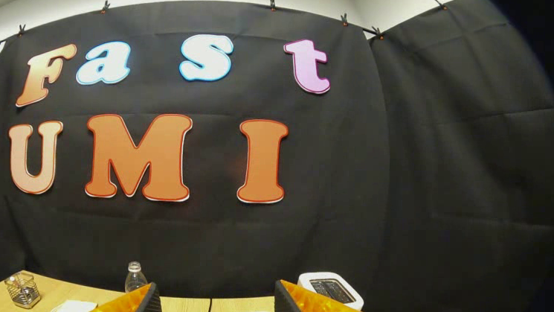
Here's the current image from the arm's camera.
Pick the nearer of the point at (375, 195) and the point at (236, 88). point at (236, 88)
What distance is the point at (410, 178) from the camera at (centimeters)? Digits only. 88.2
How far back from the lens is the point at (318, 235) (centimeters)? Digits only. 82.9
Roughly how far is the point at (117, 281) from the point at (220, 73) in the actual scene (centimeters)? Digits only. 92.1
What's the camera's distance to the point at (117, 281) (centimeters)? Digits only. 58.2
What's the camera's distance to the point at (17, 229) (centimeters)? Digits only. 46.9
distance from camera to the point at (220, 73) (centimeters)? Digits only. 78.0
